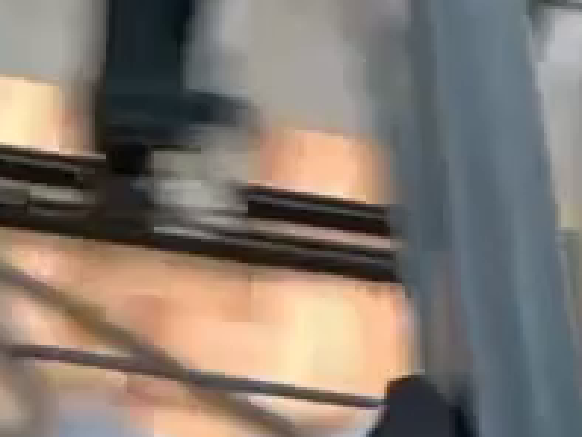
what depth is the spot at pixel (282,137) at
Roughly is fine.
90 cm
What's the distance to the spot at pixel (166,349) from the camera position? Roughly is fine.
70 cm
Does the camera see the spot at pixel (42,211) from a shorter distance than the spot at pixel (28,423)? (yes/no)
no
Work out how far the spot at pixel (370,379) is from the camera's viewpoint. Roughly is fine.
70 cm
